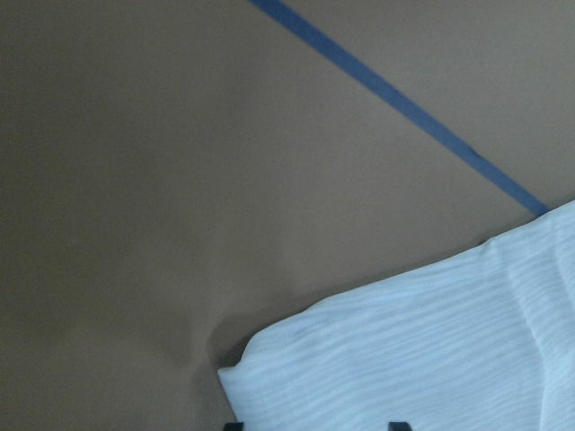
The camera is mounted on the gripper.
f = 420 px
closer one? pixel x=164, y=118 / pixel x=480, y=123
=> pixel x=164, y=118
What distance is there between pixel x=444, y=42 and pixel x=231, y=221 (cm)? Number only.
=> 15.1
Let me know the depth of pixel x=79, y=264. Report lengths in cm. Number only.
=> 16.4
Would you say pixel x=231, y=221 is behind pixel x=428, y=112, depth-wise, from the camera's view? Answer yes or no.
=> No.
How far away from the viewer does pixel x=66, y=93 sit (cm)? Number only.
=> 16.1
